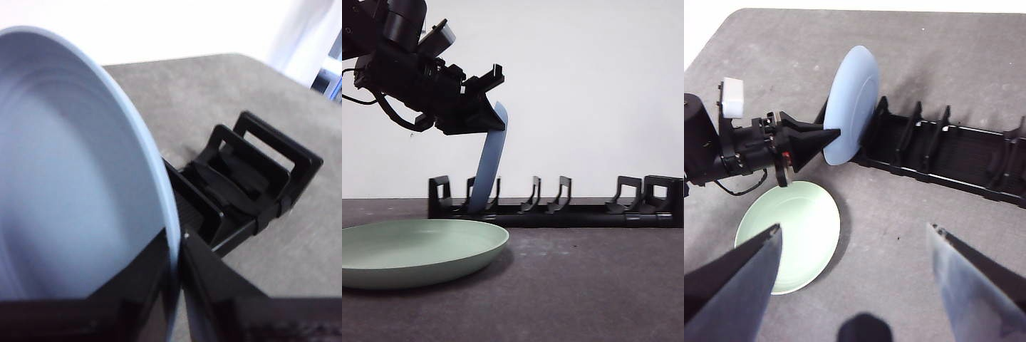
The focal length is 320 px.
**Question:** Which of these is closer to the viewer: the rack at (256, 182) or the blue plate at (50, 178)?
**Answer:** blue plate

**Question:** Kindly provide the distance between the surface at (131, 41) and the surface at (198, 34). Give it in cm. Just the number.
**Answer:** 19.6

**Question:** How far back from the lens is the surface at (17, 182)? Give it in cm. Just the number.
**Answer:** 19.4

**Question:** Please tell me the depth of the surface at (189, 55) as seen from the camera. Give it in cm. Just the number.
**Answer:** 77.6

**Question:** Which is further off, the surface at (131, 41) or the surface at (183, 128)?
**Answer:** surface at (131, 41)

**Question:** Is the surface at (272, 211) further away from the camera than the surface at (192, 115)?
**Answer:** No

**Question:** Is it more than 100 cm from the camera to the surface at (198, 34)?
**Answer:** No

